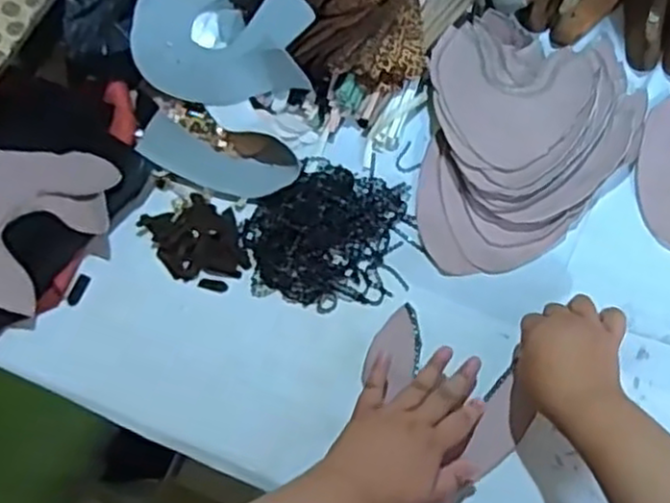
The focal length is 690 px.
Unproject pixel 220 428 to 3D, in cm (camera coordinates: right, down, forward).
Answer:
(-9.5, 16.2, 68.0)

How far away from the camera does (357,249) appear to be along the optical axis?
714mm

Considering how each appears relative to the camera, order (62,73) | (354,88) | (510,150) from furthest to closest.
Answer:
(62,73) → (354,88) → (510,150)

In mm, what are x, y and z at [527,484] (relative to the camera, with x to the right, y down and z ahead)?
(175, 212, 602)

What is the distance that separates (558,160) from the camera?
0.666 meters

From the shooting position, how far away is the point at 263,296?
2.363ft

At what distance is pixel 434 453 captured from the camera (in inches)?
22.73

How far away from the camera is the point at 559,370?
0.536 m

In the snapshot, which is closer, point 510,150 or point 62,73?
point 510,150

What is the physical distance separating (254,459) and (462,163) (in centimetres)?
34.0

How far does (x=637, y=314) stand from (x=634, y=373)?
0.060 metres

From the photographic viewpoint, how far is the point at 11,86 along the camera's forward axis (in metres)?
0.829

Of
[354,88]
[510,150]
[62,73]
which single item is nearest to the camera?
[510,150]

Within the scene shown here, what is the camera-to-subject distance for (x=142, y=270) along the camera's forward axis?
2.477 ft

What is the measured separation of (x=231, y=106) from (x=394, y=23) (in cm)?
19.3

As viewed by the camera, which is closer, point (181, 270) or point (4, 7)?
point (181, 270)

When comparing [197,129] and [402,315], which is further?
[197,129]

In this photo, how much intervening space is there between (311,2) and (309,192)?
21.7 cm

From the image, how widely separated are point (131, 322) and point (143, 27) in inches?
11.58

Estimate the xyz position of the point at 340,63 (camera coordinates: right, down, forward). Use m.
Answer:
(0.013, -0.192, 0.733)

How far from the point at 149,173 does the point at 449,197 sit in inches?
11.96

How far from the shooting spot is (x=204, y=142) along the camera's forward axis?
2.563 ft

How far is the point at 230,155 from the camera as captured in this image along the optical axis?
77.5cm
